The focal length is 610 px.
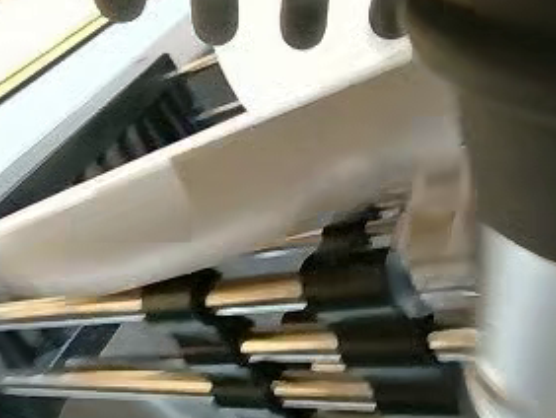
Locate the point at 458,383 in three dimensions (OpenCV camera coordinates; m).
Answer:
(0.041, 0.040, 0.150)

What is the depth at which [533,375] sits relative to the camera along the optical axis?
0.097 meters

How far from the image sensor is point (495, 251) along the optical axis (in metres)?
0.085

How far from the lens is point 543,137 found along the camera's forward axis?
6.6 cm

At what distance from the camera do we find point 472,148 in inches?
2.96

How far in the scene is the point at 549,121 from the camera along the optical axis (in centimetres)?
6.4

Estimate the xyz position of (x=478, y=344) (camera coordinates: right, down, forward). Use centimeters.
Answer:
(3.2, 2.1, 10.4)

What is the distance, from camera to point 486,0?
0.060 metres

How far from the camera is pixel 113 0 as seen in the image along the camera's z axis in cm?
15.2

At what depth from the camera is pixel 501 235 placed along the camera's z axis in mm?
81

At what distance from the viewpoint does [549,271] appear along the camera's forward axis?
3.18 inches

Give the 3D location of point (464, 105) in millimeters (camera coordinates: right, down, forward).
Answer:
(21, -12, 70)
